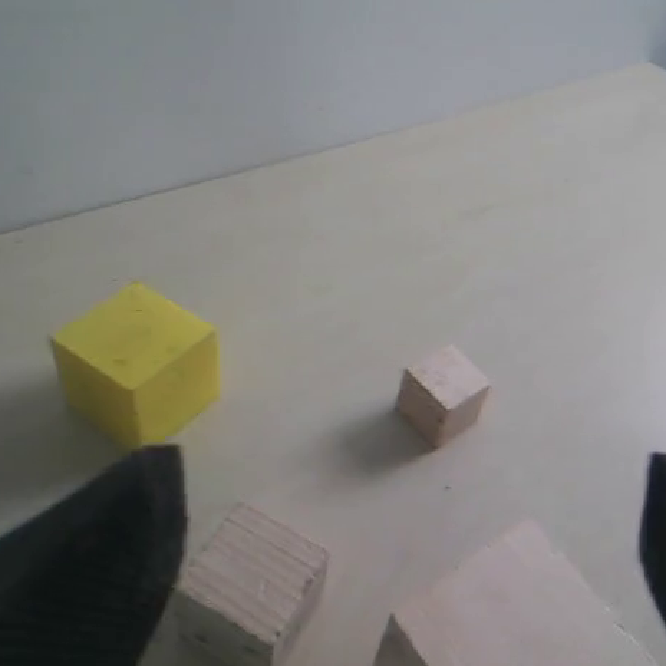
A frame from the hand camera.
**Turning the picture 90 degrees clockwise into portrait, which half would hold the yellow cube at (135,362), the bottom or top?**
Top.

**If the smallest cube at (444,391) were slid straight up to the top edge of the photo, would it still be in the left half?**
No.

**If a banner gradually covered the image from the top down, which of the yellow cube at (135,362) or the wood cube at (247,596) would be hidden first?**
The yellow cube.

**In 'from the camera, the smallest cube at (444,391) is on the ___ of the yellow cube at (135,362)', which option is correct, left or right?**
Right.

